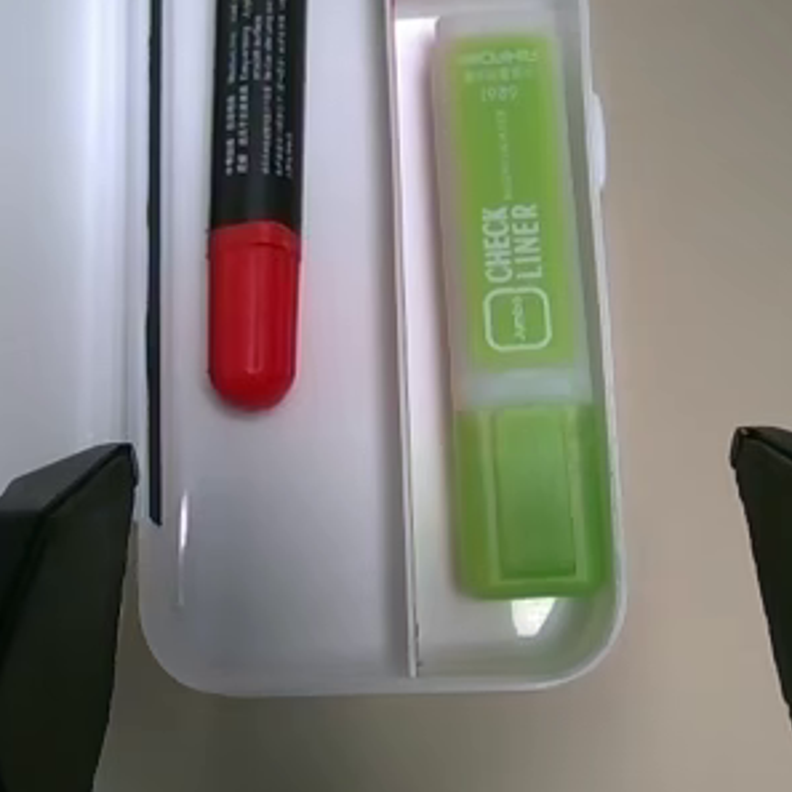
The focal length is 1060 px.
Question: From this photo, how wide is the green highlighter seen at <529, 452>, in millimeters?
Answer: Roughly 24 mm.

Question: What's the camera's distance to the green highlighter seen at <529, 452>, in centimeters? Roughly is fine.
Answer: Approximately 18 cm.

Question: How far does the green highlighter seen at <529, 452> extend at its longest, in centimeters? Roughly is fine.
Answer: It comes to about 11 cm.

